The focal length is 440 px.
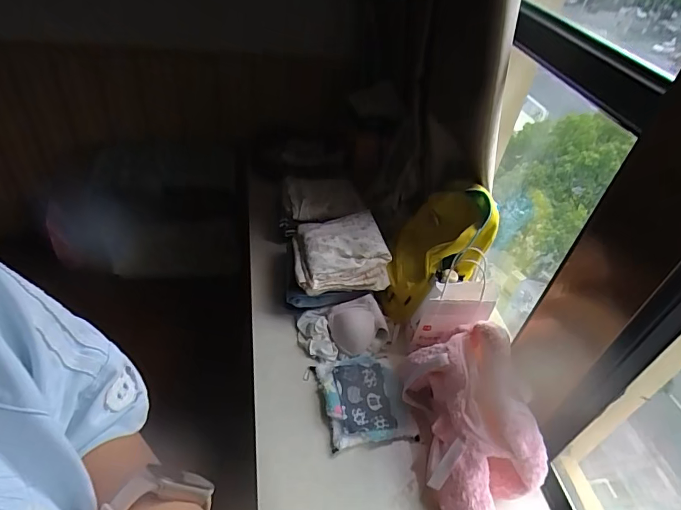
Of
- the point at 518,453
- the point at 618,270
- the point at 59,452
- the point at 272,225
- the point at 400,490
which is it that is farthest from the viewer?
the point at 272,225

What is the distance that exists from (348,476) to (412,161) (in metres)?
0.912

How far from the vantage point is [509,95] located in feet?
4.190

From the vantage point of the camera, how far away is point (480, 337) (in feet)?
3.181

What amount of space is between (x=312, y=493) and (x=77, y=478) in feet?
2.419

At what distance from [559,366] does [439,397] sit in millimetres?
284

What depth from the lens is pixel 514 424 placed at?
811 mm

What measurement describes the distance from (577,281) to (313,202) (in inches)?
34.00

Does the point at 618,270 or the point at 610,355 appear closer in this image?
the point at 610,355

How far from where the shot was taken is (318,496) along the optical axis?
877mm

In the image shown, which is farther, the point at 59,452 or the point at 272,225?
the point at 272,225

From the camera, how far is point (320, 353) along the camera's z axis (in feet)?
3.695

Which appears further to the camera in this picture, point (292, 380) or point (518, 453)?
point (292, 380)

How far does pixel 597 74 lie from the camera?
1213 mm

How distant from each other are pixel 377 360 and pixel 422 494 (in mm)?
323

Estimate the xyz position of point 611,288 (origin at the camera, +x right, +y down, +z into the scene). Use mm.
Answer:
(678, 84, 1100)

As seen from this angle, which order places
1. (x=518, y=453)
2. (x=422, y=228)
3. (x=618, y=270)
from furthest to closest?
1. (x=422, y=228)
2. (x=618, y=270)
3. (x=518, y=453)

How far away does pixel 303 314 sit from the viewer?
1206 millimetres

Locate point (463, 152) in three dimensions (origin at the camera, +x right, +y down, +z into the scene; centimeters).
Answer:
(33.1, -27.5, 118.2)

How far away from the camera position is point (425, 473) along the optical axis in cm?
96.4

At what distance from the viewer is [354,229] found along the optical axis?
124.7 centimetres

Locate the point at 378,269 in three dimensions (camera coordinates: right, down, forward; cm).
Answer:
(10.1, 3.7, 116.6)

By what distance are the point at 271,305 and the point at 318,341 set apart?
0.225 metres
